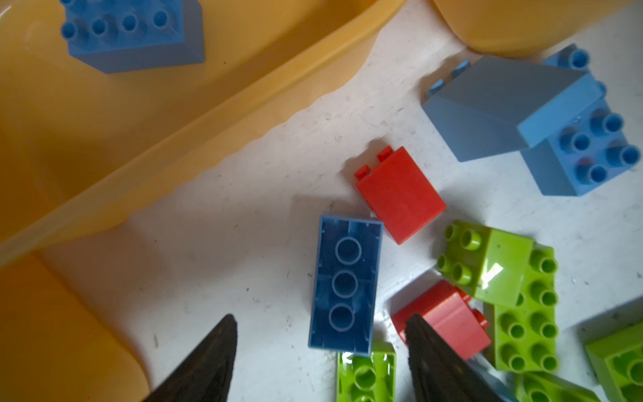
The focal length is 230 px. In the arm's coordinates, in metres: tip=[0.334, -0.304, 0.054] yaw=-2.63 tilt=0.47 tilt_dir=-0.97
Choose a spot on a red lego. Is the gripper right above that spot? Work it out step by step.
Red lego: pixel (405, 201)
Going straight down, the gripper lands at: (320, 301)
Error right in the image ~ 0.044 m
Error up in the image ~ 0.048 m
Image right, in the arm's axes = (cos(yaw), sin(yaw)) = (cos(-2.63), sin(-2.63)) = (-0.872, -0.490)
Image up, in the arm's axes = (-sin(yaw), cos(yaw)) = (0.490, -0.872)
Move = error right * image right + error up * image up = 0.044 * (-0.872, -0.490) + 0.048 * (0.490, -0.872) = (-0.015, -0.063) m
New position = tip + move = (0.334, -0.304) + (-0.015, -0.063) = (0.319, -0.367) m
Distance to move = sqrt((-0.015)**2 + (-0.063)**2) = 0.065 m
Lined up (within 0.02 m)? 0.065 >= 0.02, so no
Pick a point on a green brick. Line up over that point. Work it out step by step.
Green brick: pixel (365, 374)
Going straight down, the gripper lands at: (320, 301)
Error right in the image ~ 0.026 m
Error up in the image ~ -0.044 m
Image right, in the arm's axes = (cos(yaw), sin(yaw)) = (cos(-2.63), sin(-2.63)) = (-0.872, -0.490)
Image up, in the arm's axes = (-sin(yaw), cos(yaw)) = (0.490, -0.872)
Move = error right * image right + error up * image up = 0.026 * (-0.872, -0.490) + (-0.044) * (0.490, -0.872) = (-0.044, 0.026) m
New position = tip + move = (0.334, -0.304) + (-0.044, 0.026) = (0.290, -0.278) m
Distance to move = sqrt((-0.044)**2 + 0.026**2) = 0.051 m
Lined up already (within 0.02 m)? 0.051 >= 0.02, so no
